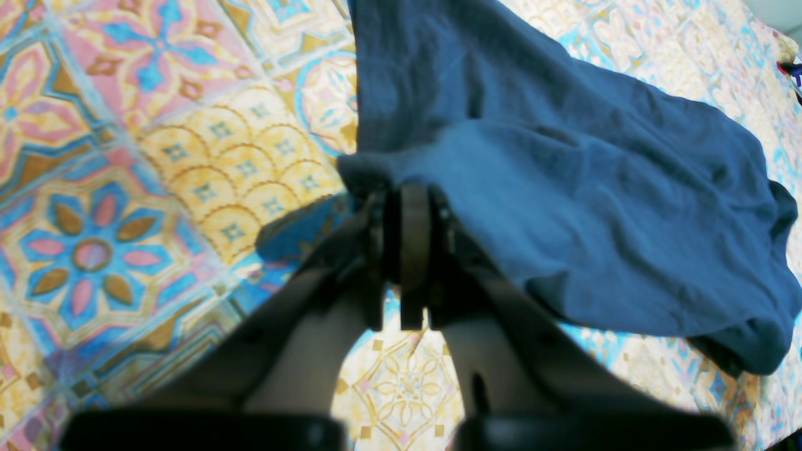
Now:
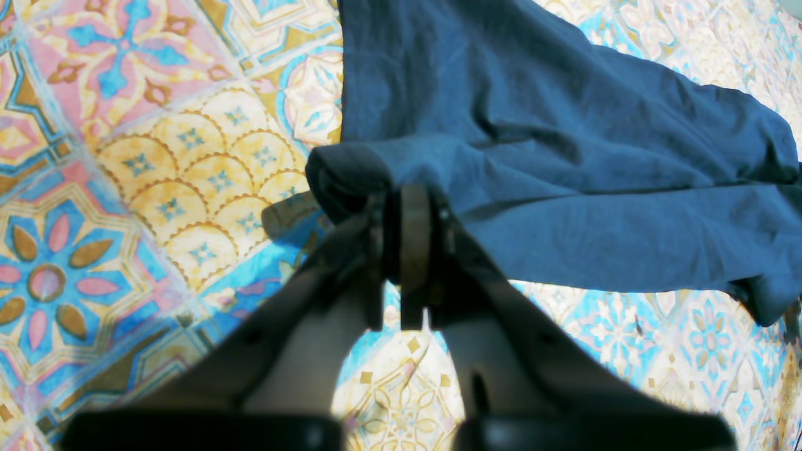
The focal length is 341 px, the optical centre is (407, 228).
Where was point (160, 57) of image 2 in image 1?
[192, 57]
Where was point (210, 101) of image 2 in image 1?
[236, 97]
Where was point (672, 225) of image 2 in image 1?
[642, 214]
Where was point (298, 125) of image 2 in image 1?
[314, 120]
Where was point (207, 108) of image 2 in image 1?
[234, 104]
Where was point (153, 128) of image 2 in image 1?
[187, 120]
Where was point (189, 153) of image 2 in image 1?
[219, 143]
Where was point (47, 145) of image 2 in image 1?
[90, 131]
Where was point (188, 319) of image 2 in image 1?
[222, 289]
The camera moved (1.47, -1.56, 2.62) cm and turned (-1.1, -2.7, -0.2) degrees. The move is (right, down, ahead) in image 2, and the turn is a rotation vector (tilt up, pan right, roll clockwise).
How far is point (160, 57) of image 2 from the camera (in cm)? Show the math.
Same point in image 1: (192, 57)
Lens distortion: small
Without the rotation = (192, 57) rotated by (1.1, 2.7, 0.2) degrees = (212, 53)
Disparity in x = 212 - 160 = 52 px
Pixels from centre = 212 - 407 = -195 px
Depth = (focal length * move right - pixels from centre * move ahead) / disparity = (341 * 1.47 - (-195) * 2.62) / 52 = (501.27 - (-510.9)) / 52 = 1012.17 / 52 = 19.5 cm
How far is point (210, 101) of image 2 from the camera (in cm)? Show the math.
Same point in image 1: (236, 97)
Lens distortion: small
Without the rotation = (236, 97) rotated by (1.1, 2.7, 0.2) degrees = (255, 92)
Disparity in x = 255 - 210 = 45 px
Pixels from centre = 255 - 407 = -152 px
Depth = (focal length * move right - pixels from centre * move ahead) / disparity = (341 * 1.47 - (-152) * 2.62) / 45 = (501.27 - (-398.24)) / 45 = 899.51 / 45 = 20.0 cm
